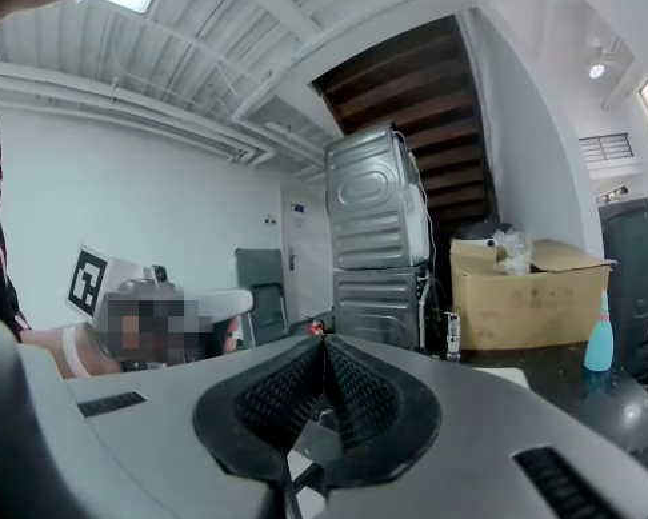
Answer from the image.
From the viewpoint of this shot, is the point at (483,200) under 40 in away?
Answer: no
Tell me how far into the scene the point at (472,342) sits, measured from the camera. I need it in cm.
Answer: The camera is 62.0 cm from the point at (472,342).
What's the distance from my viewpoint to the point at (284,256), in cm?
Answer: Roughly 280.3 cm from the viewpoint.
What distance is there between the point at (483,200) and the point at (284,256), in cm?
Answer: Roughly 267.3 cm.
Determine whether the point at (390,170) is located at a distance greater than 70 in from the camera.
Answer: no
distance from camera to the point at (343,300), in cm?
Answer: About 122.4 cm.
